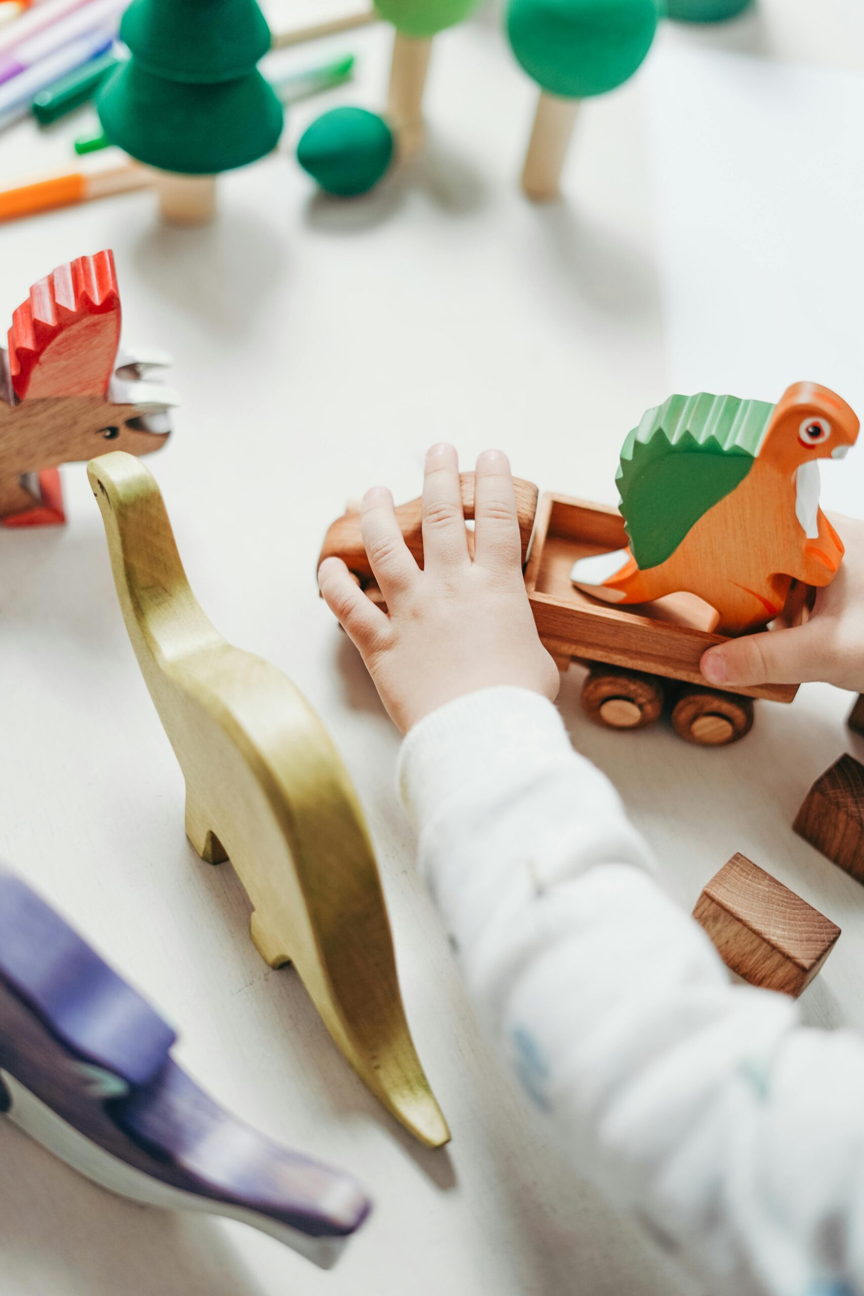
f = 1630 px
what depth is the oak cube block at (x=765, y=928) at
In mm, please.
381 millimeters
